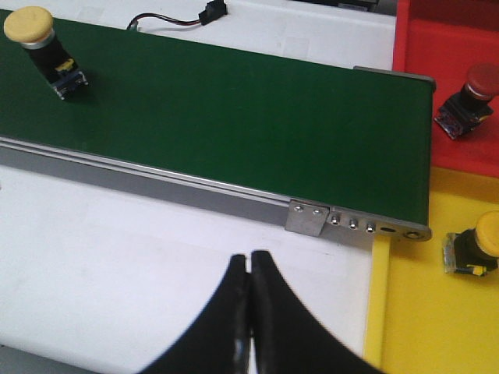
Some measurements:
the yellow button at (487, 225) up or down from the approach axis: Down
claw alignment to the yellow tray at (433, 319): 0.16 meters right, 0.16 meters down
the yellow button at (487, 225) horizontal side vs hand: Right
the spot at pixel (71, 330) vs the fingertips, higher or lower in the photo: Lower
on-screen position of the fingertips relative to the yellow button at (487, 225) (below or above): Below
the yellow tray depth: 0.33 meters
